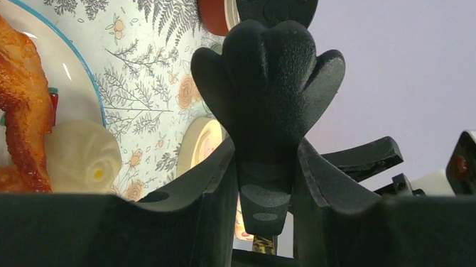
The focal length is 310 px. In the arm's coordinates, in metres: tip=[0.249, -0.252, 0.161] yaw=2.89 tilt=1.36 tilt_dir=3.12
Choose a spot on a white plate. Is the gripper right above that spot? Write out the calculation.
White plate: at (69, 77)
Going straight down, the gripper lands at: (50, 103)
Gap right in the image ≈ 0.029 m
Gap up in the image ≈ -0.003 m
Image right, in the arm's axes = (cos(yaw), sin(yaw)) = (cos(2.89), sin(2.89)) = (-0.969, 0.249)
Image up, in the arm's axes = (-sin(yaw), cos(yaw)) = (-0.249, -0.969)
Move = gap right * image right + gap up * image up = 0.029 * (-0.969, 0.249) + (-0.003) * (-0.249, -0.969) = (-0.027, 0.010) m
Target = tip + move = (0.249, -0.252) + (-0.027, 0.010) = (0.222, -0.242) m
Distance to move = sqrt((-0.027)^2 + 0.010^2) = 0.029 m
Lined up (within 0.02 m)? 0.029 >= 0.02, so no
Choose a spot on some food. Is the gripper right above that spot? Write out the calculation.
Food: at (7, 78)
Going straight down, the gripper lands at: (50, 103)
Gap right in the image ≈ -0.015 m
Gap up in the image ≈ 0.025 m
Image right, in the arm's axes = (cos(yaw), sin(yaw)) = (cos(2.89), sin(2.89)) = (-0.969, 0.249)
Image up, in the arm's axes = (-sin(yaw), cos(yaw)) = (-0.249, -0.969)
Move = gap right * image right + gap up * image up = -0.015 * (-0.969, 0.249) + 0.025 * (-0.249, -0.969) = (0.008, -0.028) m
Target = tip + move = (0.249, -0.252) + (0.008, -0.028) = (0.257, -0.280) m
Distance to move = sqrt(0.008^2 + (-0.028)^2) = 0.029 m
Lined up (within 0.02 m)? 0.029 >= 0.02, so no
